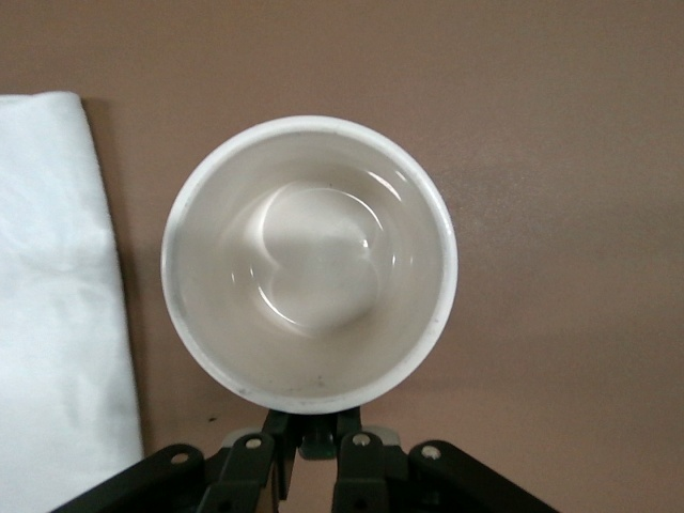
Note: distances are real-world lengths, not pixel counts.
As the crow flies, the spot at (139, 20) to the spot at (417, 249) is two hundred five millimetres.
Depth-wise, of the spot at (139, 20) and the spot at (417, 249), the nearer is the spot at (417, 249).
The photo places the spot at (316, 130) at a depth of one hundred thirty-three millimetres.
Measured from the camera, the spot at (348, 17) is two hundred twenty-seven millimetres away.
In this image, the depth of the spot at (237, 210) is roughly one hundred seventy-six millimetres.
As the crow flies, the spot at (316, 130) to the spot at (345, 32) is one hundred twenty-seven millimetres.
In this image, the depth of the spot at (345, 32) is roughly two hundred twenty-seven millimetres.
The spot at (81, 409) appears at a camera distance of two hundred thirty-three millimetres.
